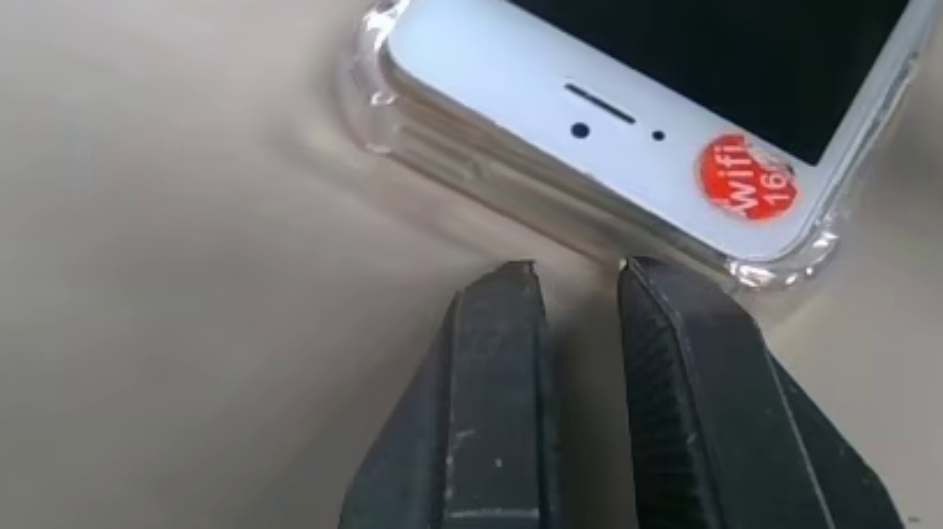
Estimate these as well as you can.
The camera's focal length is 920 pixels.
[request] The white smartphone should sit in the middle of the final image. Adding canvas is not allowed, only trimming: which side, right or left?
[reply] left
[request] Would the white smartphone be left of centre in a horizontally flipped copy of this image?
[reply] yes
